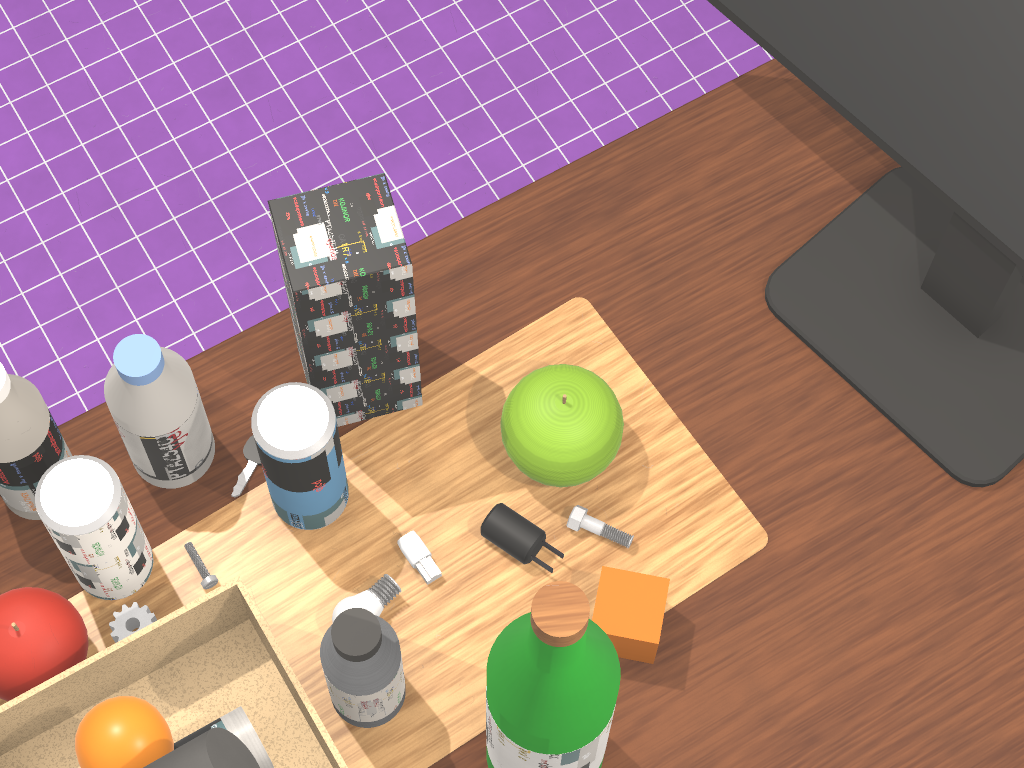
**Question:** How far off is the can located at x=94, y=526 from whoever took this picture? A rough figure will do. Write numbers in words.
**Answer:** one hundred eighteen centimetres

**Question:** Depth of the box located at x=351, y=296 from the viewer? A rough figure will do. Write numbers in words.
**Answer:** one hundred eighteen centimetres

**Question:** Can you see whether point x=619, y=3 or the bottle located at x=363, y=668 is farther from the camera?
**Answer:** point x=619, y=3

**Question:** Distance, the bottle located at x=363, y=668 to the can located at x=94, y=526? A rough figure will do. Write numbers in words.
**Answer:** nineteen centimetres

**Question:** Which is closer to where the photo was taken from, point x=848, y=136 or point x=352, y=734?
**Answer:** point x=352, y=734

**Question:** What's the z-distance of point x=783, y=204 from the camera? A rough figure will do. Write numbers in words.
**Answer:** one hundred forty-three centimetres

